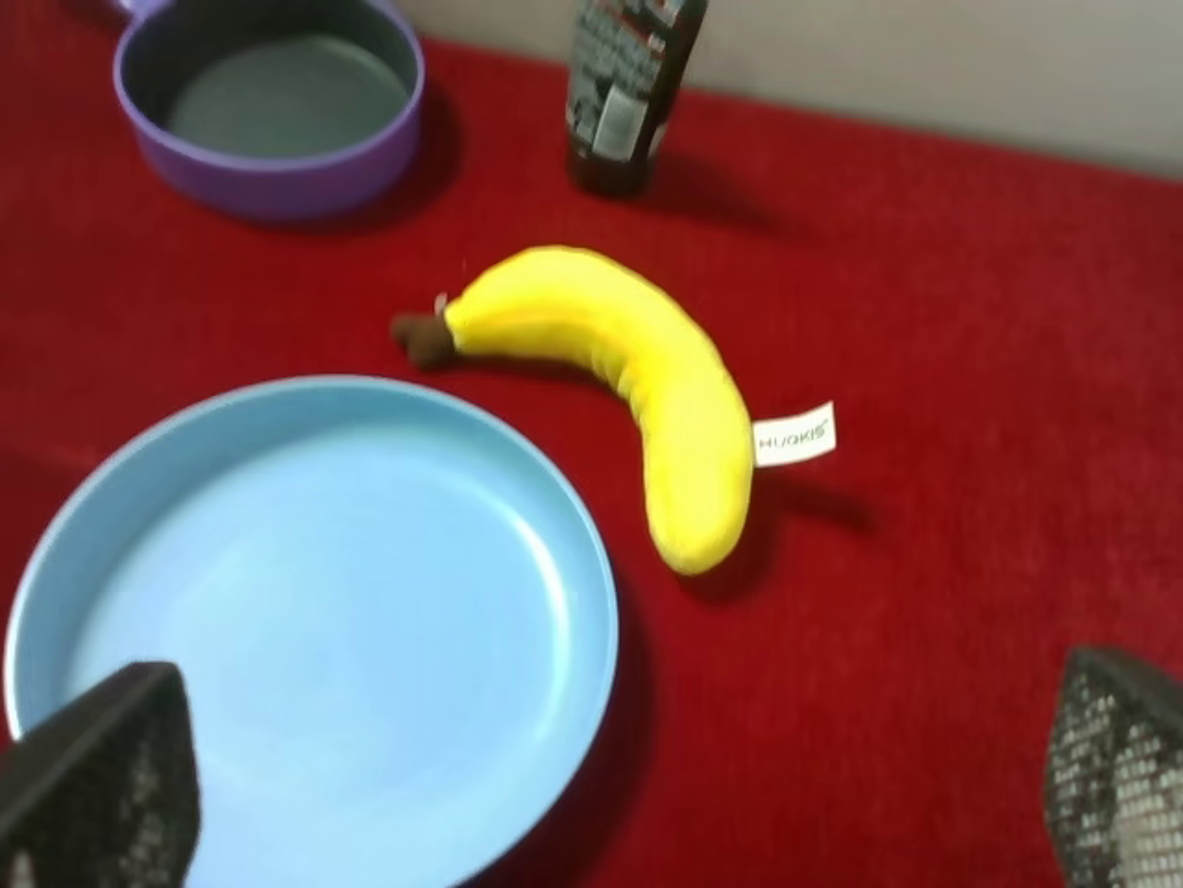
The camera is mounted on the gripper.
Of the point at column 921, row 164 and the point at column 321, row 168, the point at column 321, row 168 is higher.
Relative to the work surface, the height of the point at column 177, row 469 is 2.0 cm.
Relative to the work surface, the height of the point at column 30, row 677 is 2.9 cm.
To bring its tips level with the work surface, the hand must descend 29.5 cm.
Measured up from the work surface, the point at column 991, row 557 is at 0.0 cm.
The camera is 41.1 cm above the work surface.
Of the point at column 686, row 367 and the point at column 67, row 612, the point at column 67, row 612 is lower.
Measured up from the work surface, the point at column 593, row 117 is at 4.5 cm.
